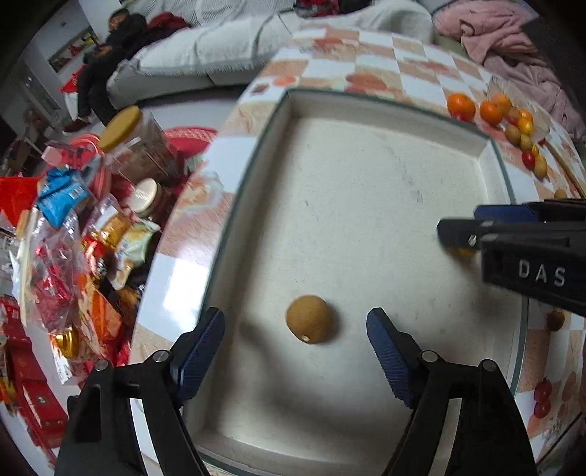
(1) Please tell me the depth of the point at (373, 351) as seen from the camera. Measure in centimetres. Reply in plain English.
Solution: The range from the camera to the point at (373, 351) is 12.4 centimetres.
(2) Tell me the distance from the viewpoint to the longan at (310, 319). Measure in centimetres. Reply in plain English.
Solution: The estimated depth of the longan at (310, 319) from the camera is 11.2 centimetres.
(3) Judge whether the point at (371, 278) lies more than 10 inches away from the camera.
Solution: No.
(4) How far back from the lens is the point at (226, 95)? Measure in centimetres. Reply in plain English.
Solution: The point at (226, 95) is at a depth of 106.7 centimetres.
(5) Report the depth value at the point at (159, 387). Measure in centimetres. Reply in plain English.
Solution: Measured from the camera, the point at (159, 387) is 5.5 centimetres away.
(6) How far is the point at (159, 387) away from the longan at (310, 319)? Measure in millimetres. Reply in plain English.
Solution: The point at (159, 387) and the longan at (310, 319) are 79 millimetres apart.
